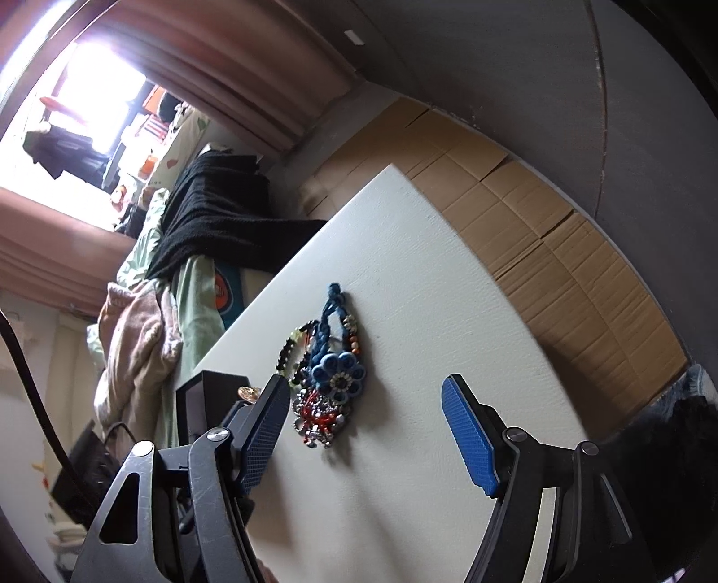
Q1. Which is the more distant of the blue flower and the point at <360, 258>? Not visible? Then just say 'can't see it'.
A1. The point at <360, 258>.

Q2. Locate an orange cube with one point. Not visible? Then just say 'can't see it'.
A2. can't see it

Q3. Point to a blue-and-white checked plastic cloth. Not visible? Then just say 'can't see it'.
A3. can't see it

Q4. Report the depth value at the point at <161, 125>.
A4. Approx. 1331 millimeters.

Q5. What is the depth value of the point at <413, 514>?
A5. Approx. 146 millimeters.

